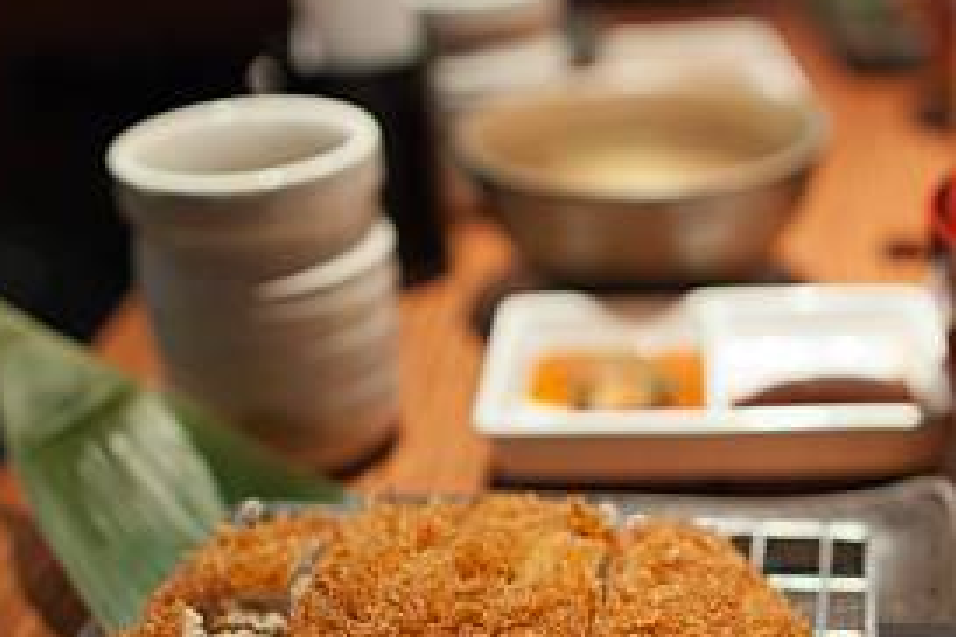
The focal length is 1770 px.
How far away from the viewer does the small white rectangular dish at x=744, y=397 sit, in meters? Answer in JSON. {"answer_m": 0.546}
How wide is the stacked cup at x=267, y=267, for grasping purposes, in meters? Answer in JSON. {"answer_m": 0.076}
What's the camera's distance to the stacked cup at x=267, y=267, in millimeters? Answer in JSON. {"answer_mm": 521}
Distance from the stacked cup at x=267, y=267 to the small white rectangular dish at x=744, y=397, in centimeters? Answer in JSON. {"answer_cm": 14.8}
